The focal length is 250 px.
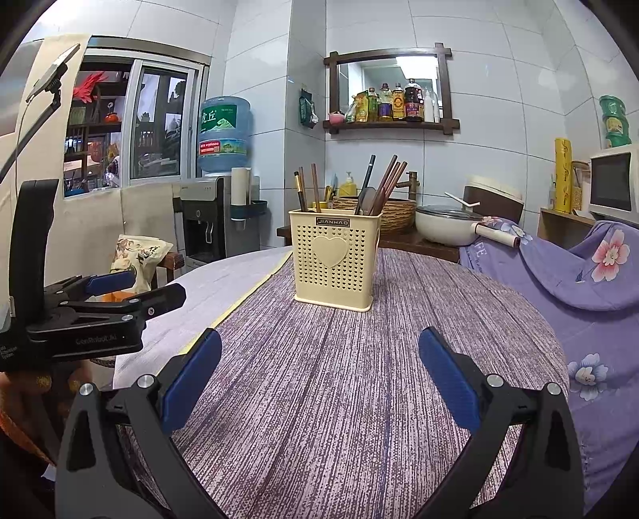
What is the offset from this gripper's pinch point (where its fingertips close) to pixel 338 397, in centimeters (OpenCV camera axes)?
(1.8, 10.3, 8.7)

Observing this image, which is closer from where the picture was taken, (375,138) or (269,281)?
(269,281)

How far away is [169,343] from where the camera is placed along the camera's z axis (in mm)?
277

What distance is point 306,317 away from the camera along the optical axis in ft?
1.22

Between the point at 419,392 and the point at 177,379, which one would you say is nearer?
the point at 177,379

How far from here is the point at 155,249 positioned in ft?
2.02

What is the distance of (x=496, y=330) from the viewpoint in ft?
0.99

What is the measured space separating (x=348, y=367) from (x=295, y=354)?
6.7cm

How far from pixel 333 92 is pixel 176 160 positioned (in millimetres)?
996

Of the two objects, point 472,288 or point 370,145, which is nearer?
point 472,288

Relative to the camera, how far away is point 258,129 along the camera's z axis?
1.12 meters

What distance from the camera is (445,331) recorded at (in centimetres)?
31.7

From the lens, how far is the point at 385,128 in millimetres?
1196

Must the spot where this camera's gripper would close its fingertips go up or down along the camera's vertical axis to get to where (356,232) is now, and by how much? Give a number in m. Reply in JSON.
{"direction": "up", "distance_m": 0.073}

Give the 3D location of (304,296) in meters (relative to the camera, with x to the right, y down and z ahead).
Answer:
(-0.025, 0.068, 0.423)

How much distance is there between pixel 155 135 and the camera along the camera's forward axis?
0.98m

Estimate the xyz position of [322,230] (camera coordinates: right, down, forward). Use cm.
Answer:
(0.6, -4.1, 37.3)

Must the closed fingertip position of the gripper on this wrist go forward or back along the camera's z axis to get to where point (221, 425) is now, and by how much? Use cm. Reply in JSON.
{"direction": "forward", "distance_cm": 4.1}

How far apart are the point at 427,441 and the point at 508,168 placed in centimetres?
132.3

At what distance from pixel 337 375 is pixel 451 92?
141.4 centimetres

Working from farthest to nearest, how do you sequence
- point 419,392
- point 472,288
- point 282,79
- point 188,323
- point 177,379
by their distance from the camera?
point 282,79
point 472,288
point 188,323
point 419,392
point 177,379

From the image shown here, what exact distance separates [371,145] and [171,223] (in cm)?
116.5

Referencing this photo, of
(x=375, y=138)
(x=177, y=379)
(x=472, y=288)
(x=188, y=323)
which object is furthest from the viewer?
(x=375, y=138)

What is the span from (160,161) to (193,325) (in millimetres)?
1152

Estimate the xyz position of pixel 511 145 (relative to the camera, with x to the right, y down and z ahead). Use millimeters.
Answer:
(993, -581, 877)

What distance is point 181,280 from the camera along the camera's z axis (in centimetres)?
49.7

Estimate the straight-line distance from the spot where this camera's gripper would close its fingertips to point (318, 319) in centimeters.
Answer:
24.4
